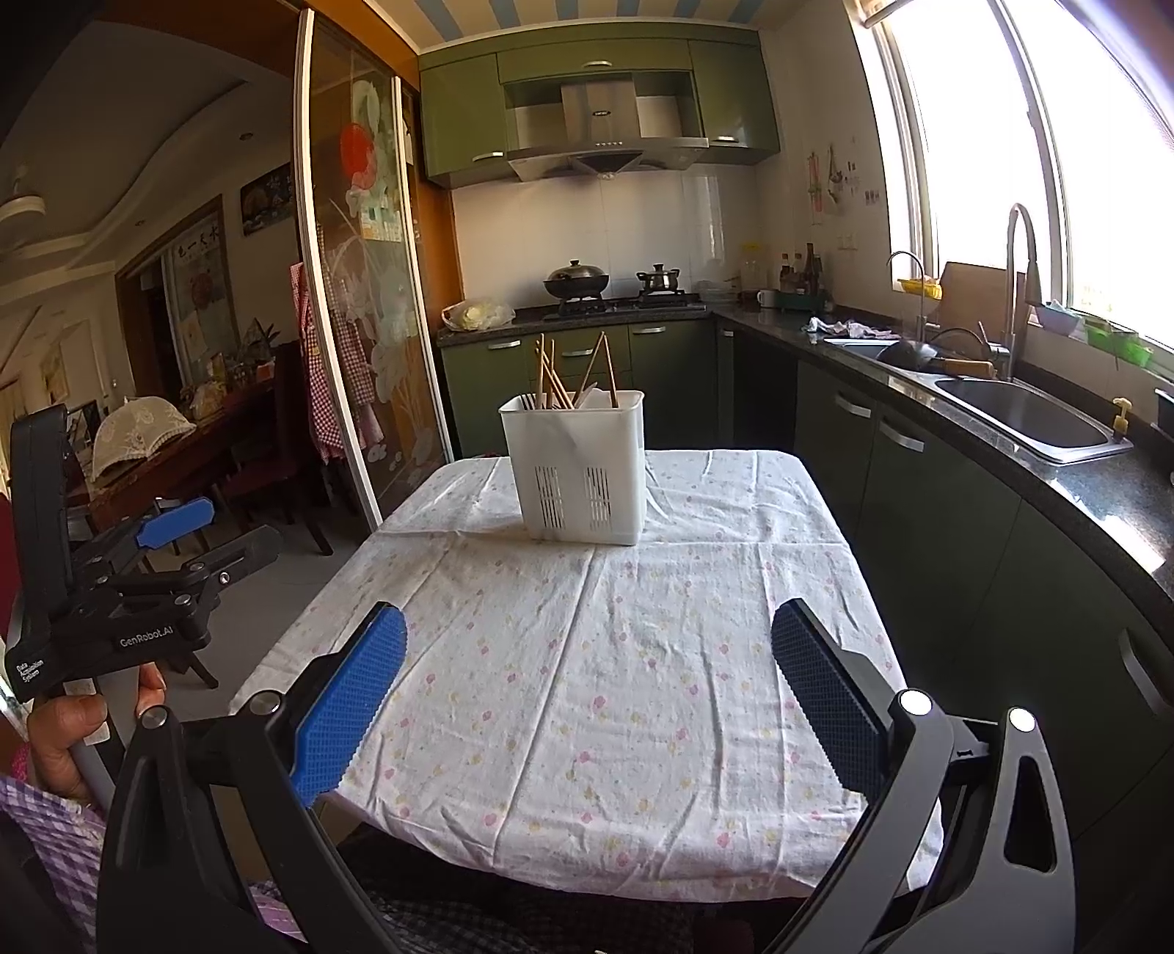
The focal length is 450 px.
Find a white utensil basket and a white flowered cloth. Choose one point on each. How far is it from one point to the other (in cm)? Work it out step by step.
White utensil basket: pixel (577, 465), depth ≈ 46.3 cm
White flowered cloth: pixel (588, 720), depth ≈ 30.0 cm
Offset in the image plane ≈ 19.2 cm
Depth offset = 46.3 − 30.0 = 16.3 cm
Straight-line distance = √(offset in the image plane² + depth offset²) = √(19.2² + 16.3²) = 25.2 cm
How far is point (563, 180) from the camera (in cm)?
208.3
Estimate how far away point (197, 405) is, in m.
1.620
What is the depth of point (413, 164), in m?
1.645
